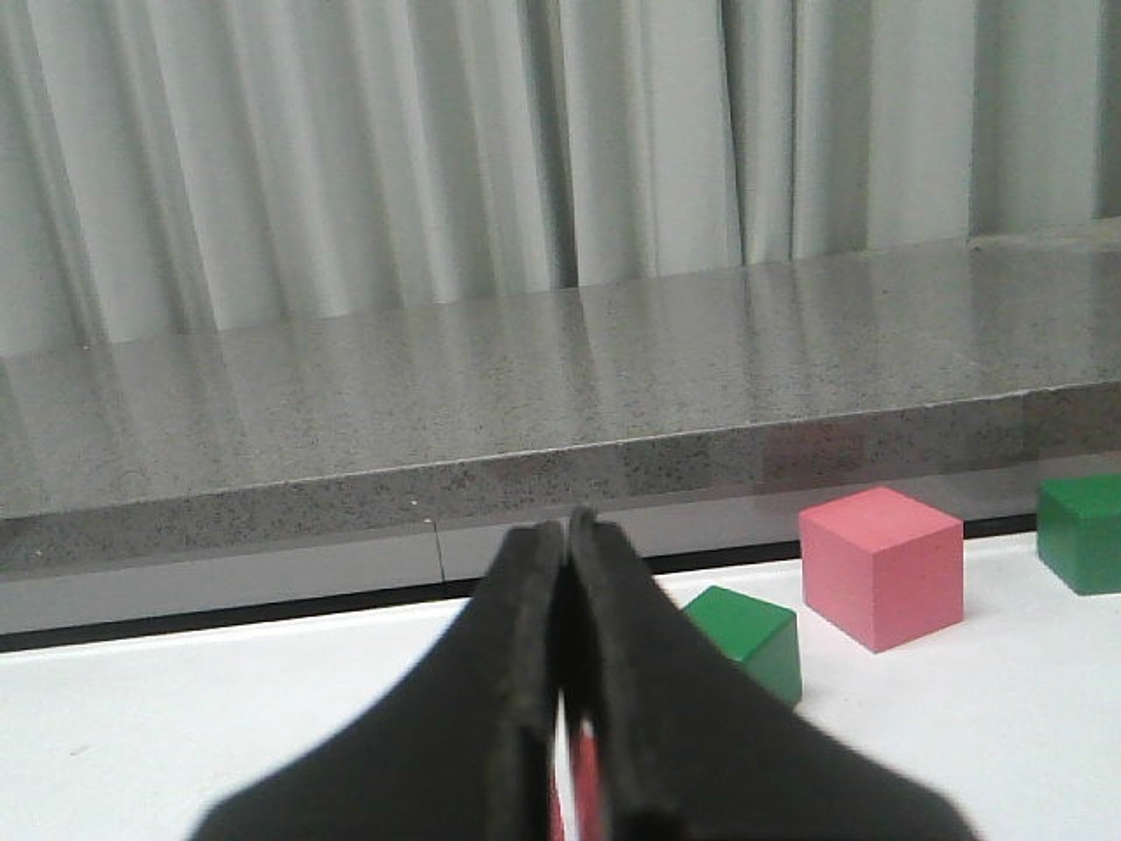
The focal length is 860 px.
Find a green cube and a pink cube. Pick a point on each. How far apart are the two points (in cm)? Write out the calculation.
Green cube: pixel (748, 629), depth: about 40.9 cm
Pink cube: pixel (881, 552), depth: about 44.4 cm
Gap in the image plane: about 8.2 cm
Depth gap = 44.4 - 40.9 = 3.5 cm
Total distance = sqrt(gap in the image plane^2 + depth gap^2) = sqrt(8.2^2 + 3.5^2) = 8.9 cm
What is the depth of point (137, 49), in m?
1.112
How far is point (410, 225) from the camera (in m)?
1.181
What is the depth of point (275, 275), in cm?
121.3
